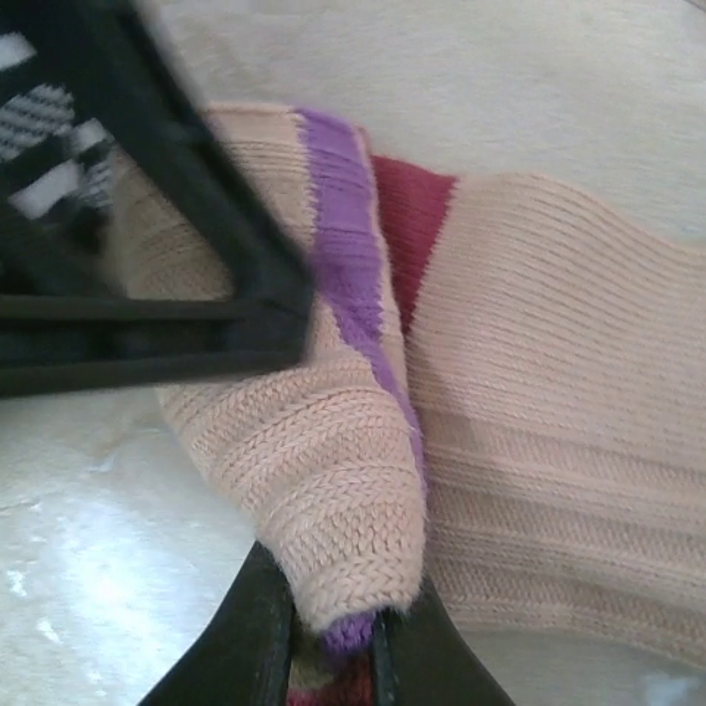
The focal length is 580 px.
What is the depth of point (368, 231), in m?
0.105
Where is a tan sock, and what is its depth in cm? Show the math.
Location: (600, 366)
Edges: (586, 196), (586, 634)
Size in pixels = 634 - 196 = 438 px
True size ≈ 8.1 cm
Distance = focal length * true size / size in pixels = 580 * 8.1 / 438 = 10.7 cm
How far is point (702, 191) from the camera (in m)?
0.125
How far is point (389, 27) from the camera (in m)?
0.152
